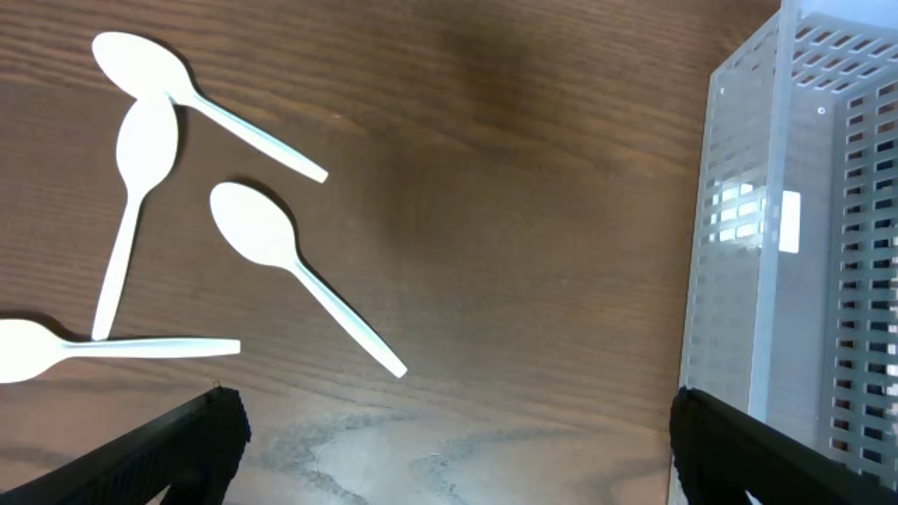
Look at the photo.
What's the fingertip-to-target distance if the target is the white plastic utensil at pixel (35, 349)? Report lengths in cm. 31.7 cm
Should the hand be moved left or right to match up with the white spoon at pixel (254, 223)? left
Along the approach direction, how far is the white spoon at pixel (254, 223) past the fingertips? Report lengths in cm. 20.5 cm
